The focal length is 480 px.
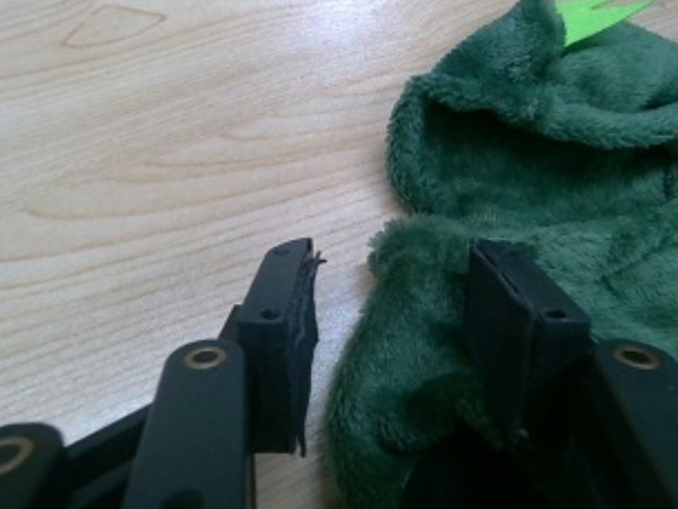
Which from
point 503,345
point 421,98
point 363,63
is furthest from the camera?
point 363,63

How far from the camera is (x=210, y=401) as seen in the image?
5.9cm

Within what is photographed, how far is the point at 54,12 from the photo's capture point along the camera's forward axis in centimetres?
14.8

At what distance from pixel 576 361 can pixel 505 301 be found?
0.043ft

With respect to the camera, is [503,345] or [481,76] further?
[481,76]

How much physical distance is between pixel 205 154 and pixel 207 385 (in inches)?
3.45

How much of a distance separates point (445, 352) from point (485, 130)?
71mm

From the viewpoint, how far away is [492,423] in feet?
0.252

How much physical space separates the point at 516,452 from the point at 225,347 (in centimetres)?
4.7

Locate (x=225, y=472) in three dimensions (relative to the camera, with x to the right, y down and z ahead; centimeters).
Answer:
(-1.2, 2.2, 4.9)

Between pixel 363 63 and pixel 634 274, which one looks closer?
pixel 634 274

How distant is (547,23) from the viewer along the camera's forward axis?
0.421ft

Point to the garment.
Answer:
(625,207)

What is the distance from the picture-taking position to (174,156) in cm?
13.3

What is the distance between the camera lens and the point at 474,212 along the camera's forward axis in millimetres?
114

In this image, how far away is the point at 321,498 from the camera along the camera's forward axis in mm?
104

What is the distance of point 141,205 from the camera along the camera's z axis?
0.126 meters

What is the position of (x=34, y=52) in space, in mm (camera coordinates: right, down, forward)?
(-90, -60, 142)
